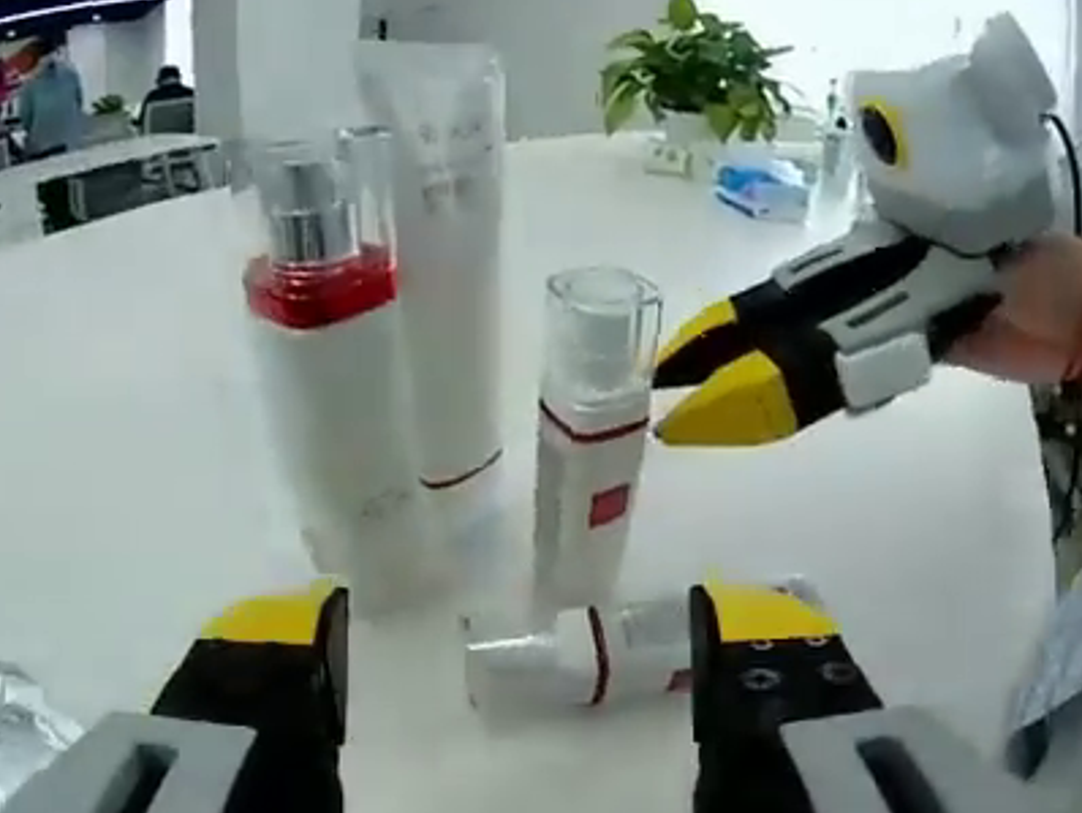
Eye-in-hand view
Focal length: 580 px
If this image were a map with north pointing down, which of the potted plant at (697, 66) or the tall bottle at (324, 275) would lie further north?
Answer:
the tall bottle
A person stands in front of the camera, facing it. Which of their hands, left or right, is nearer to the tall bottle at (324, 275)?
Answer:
right
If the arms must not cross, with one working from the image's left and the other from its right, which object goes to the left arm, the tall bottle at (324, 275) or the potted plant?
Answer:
the tall bottle
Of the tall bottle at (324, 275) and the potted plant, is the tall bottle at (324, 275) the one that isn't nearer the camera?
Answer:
no
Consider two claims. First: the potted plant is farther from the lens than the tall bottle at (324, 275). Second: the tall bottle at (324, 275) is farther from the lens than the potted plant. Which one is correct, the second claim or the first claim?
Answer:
the first claim
